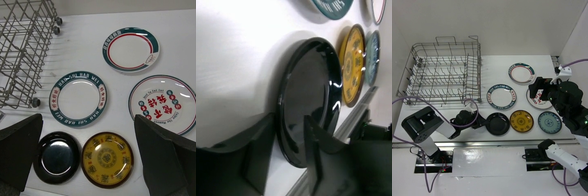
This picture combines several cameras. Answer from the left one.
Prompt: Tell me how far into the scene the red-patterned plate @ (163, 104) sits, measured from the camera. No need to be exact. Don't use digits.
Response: four hundred ninety-three millimetres

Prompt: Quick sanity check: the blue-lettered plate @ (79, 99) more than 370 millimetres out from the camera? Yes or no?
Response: yes

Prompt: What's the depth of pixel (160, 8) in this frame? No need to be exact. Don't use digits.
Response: six hundred twenty-seven millimetres

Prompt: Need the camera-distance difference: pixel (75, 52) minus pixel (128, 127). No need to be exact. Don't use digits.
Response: one hundred forty-one millimetres

